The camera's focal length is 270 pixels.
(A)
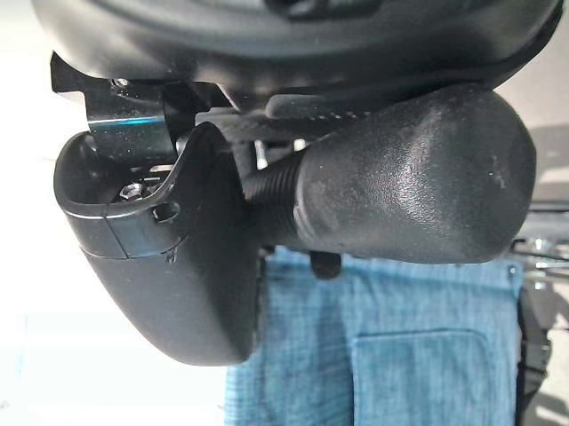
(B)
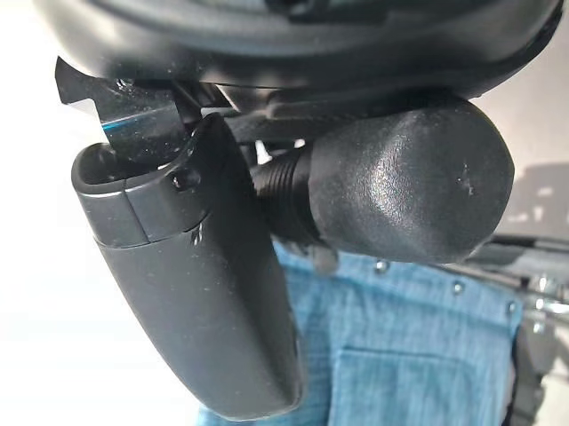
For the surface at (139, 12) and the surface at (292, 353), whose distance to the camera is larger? The surface at (292, 353).
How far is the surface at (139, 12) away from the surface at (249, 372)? 86 mm.
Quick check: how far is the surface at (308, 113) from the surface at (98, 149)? 53 mm.
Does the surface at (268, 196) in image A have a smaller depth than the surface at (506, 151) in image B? No.
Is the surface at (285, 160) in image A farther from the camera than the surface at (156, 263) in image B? Yes.
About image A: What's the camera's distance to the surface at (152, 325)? 72 mm.
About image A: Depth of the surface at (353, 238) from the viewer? 67 mm.
